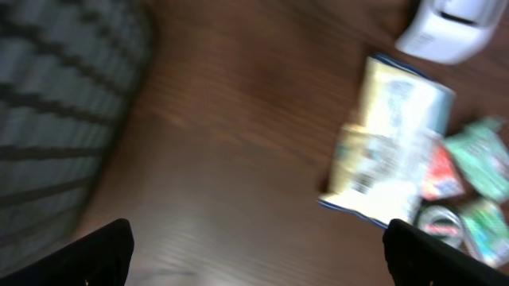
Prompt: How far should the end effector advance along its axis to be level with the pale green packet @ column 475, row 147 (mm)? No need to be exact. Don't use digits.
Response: Two hundred thirty-two millimetres.

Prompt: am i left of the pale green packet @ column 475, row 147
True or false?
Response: True.

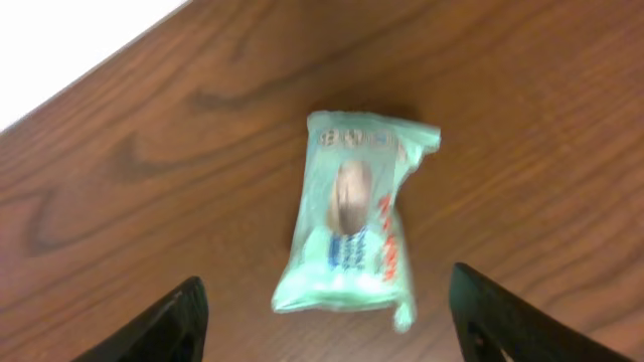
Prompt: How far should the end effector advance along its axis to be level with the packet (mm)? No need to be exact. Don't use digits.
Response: Sixty-four millimetres.

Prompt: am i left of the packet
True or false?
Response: True.

